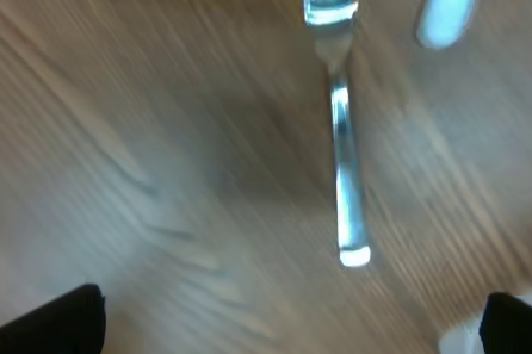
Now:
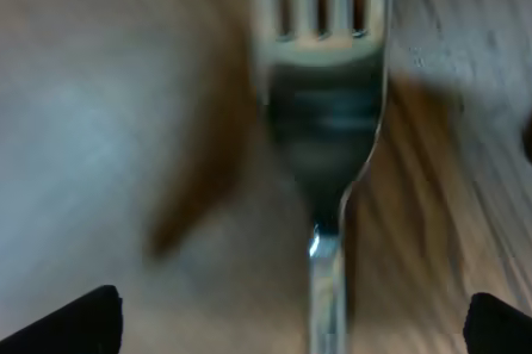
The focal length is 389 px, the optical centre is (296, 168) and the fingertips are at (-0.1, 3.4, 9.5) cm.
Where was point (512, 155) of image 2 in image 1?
[408, 41]
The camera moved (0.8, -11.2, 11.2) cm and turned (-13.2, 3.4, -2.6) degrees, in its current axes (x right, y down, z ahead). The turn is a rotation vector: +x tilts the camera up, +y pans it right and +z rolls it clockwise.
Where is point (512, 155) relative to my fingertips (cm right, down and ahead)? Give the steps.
Same point in image 1: (408, 41)
Lens distortion: small
With the camera's turn undone = (408, 41) rotated by (13.2, -3.4, 2.6) degrees = (402, -60)
Parallax in y = -60 - 155 = -215 px
Pixels from centre = -60 - 168 = -228 px
Depth = (focal length × move down - pixels from centre × move ahead) / parallax = (389 × (-11.2) - (-228) × 11.2) / (-215) = (-4356.8 - (-2553.6)) / (-215) = -1803.2 / (-215) = 8.4 cm
Right of the camera = (x - centre x) × depth / focal length = (512 - 296) × 8.4 / 389 = 4.7 cm
Down from the camera = (y - centre y) × depth / focal length = (155 - 168) × 8.4 / 389 = -0.3 cm
Offset = (right, down, depth) - fingertips = (4.7, -0.3, 8.4) - (-0.1, 3.4, 9.5) = (4.8, -3.7, -1.1) cm
If I closed now, would that point be between the fingertips? no
